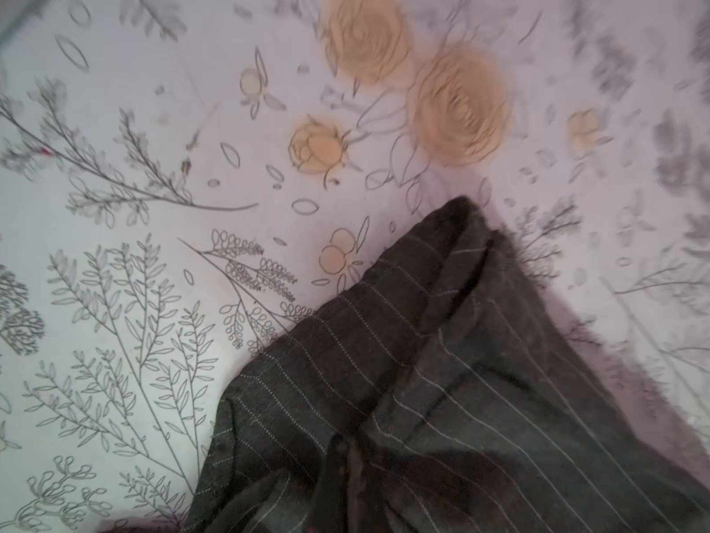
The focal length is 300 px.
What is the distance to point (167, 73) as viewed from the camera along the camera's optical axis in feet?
0.330

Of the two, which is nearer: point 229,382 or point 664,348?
point 229,382

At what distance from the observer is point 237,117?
0.105m

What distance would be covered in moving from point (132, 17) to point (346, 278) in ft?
0.349

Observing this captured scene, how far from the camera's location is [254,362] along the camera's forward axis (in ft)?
0.377

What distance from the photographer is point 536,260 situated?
0.126m

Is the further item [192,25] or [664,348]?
[664,348]

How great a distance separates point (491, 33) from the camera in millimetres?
112

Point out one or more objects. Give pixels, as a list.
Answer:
- cloth [440, 369]

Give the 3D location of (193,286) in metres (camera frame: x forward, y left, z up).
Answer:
(0.110, 0.061, -0.007)

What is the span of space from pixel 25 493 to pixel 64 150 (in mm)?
126

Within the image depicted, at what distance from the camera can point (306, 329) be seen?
0.115 m

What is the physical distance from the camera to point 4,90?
0.095 m

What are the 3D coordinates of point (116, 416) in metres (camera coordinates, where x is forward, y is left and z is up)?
(0.112, 0.094, -0.055)

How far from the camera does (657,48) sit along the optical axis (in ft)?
0.396

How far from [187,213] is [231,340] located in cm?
4.7

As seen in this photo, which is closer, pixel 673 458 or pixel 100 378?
pixel 100 378

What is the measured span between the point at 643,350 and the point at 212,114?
0.204 m
